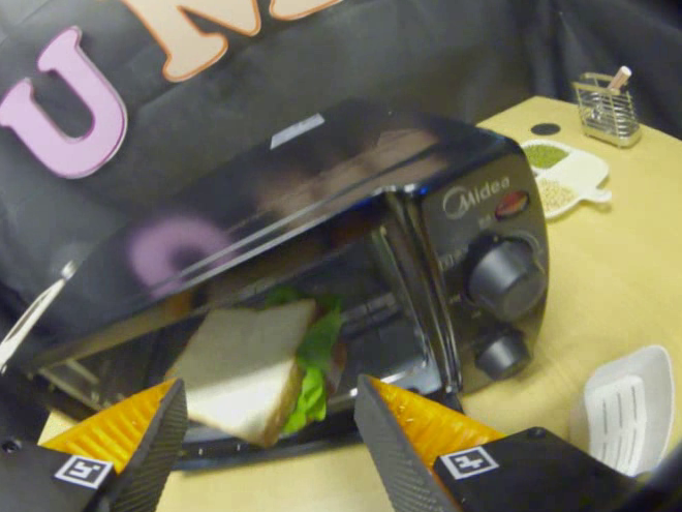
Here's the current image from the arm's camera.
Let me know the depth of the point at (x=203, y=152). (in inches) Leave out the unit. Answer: 22.3
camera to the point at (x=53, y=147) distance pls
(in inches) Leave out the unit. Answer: 18.3
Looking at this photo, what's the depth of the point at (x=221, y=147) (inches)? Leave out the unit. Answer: 22.4
